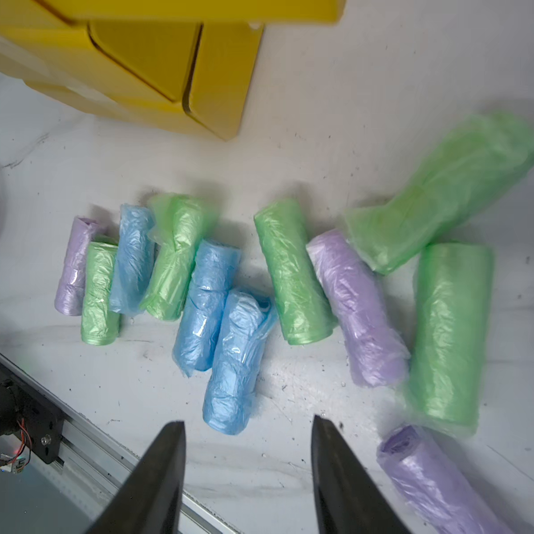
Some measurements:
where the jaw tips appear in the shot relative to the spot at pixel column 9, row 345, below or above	below
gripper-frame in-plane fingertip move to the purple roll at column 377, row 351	0.09 m to the right and 0.05 m down
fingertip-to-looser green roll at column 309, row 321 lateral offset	0.04 m to the right
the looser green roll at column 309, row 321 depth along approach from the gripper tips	0.12 m
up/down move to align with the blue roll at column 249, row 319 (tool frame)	0.05 m down
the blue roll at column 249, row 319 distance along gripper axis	0.13 m
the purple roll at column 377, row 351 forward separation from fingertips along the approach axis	0.09 m
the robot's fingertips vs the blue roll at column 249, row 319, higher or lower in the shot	lower
